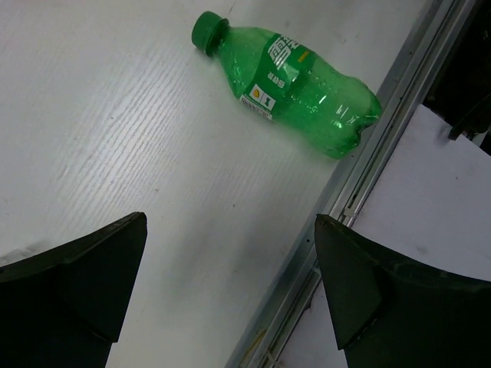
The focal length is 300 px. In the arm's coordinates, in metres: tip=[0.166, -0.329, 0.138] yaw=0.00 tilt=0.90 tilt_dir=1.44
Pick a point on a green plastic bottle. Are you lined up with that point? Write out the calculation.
Green plastic bottle: at (278, 77)
Where the gripper would land, going straight down: (212, 206)
Offset right in the image ≈ 0.043 m
Offset up in the image ≈ 0.096 m
Image right, in the arm's axes = (cos(yaw), sin(yaw)) = (cos(0.00), sin(0.00)) = (1.000, 0.000)
Image up, in the arm's axes = (-sin(yaw), cos(yaw)) = (0.000, 1.000)
Move = offset right × image right + offset up × image up = 0.043 × (1.000, 0.000) + 0.096 × (0.000, 1.000) = (0.043, 0.096) m
New position = tip + move = (0.166, -0.329) + (0.043, 0.096) = (0.209, -0.233) m
Distance to move = √(0.043² + 0.096²) = 0.105 m
Lined up (within 0.02 m)? 0.105 ≥ 0.02, so no
